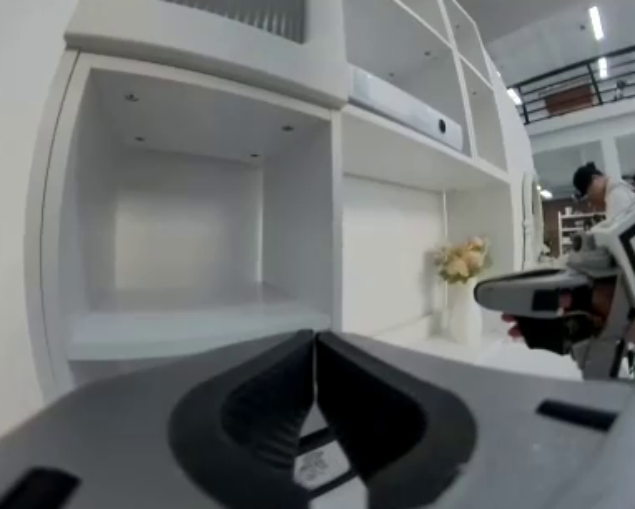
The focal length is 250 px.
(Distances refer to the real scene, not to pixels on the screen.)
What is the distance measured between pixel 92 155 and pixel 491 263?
3.182 ft

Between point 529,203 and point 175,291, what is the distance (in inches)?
85.50

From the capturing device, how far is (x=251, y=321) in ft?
0.851

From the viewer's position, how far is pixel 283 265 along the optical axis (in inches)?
15.46

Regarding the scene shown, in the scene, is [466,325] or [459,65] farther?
[466,325]

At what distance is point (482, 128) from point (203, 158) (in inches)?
33.29

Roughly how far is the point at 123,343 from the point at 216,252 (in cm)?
27.7

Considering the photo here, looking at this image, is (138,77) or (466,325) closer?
(138,77)

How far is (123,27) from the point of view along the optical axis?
12.6 centimetres

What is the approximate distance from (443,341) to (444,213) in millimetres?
443

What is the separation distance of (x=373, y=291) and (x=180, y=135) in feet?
1.857

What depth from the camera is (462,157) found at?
45.6cm

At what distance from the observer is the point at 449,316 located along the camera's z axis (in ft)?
2.664

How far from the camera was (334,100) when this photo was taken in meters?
0.256

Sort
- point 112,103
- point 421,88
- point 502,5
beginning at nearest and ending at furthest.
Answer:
1. point 112,103
2. point 421,88
3. point 502,5

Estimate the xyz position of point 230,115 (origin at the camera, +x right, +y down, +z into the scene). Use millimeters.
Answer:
(-102, -157, 250)

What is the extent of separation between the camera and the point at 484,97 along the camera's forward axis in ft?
2.110

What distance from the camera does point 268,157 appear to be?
1.360ft

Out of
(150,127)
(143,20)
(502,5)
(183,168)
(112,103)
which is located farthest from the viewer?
(502,5)

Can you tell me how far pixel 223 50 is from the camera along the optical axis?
17.7 cm

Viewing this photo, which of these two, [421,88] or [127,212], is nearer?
[127,212]

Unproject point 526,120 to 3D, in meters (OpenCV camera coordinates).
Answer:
(3.722, -2.198, 3.222)

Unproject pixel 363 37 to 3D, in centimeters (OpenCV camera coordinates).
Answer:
(11.1, -51.2, 45.4)
